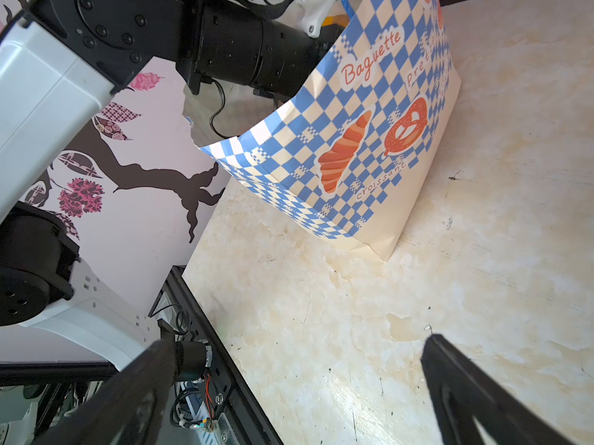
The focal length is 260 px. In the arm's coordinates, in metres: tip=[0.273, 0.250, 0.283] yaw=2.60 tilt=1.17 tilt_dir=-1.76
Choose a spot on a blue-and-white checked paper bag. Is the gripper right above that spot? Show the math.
Blue-and-white checked paper bag: pixel (386, 72)
Going straight down, the gripper lands at: (453, 368)
Gap right in the image ≈ 0.050 m, after correcting for the viewing angle (in raw pixels, the point is left of the landing spot)
Gap up in the image ≈ 0.181 m
Image right, in the arm's axes = (cos(yaw), sin(yaw)) = (cos(2.60), sin(2.60)) = (-0.857, 0.516)
Image up, in the arm's axes = (-sin(yaw), cos(yaw)) = (-0.516, -0.857)
Move = gap right × image right + gap up × image up = 0.050 × (-0.857, 0.516) + 0.181 × (-0.516, -0.857) = (-0.136, -0.129) m
New position = tip + move = (0.273, 0.250) + (-0.136, -0.129) = (0.137, 0.121) m
Length of the move = √((-0.136)² + (-0.129)²) = 0.187 m
Lined up (within 0.02 m)? 0.187 ≥ 0.02, so no
